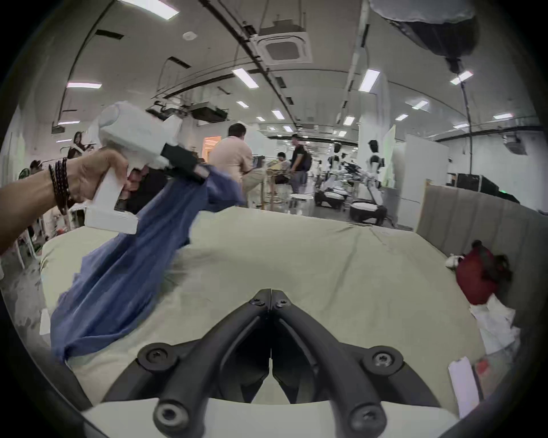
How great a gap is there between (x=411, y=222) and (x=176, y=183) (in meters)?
3.466

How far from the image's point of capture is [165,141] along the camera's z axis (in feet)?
0.687

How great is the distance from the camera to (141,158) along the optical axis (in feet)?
0.646

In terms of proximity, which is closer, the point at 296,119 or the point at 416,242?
the point at 416,242

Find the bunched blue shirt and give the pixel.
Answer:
(125, 267)

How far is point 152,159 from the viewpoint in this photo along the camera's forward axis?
0.206 metres

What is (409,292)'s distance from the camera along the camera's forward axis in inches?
12.97

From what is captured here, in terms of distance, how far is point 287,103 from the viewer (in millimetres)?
6110

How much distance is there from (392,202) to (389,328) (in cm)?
339.2

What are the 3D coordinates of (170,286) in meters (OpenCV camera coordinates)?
(-0.251, 0.162, 0.320)

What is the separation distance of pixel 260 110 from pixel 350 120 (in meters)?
4.033

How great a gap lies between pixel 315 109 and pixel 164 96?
6.478 meters

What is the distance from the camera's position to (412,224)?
2343mm

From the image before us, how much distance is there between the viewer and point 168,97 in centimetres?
424.4

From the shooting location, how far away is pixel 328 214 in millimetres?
3131

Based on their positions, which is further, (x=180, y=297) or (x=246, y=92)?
(x=246, y=92)

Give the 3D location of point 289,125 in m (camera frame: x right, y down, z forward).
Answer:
(0.724, -4.474, 6.925)

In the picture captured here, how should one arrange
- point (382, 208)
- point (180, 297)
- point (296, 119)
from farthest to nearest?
point (296, 119)
point (382, 208)
point (180, 297)
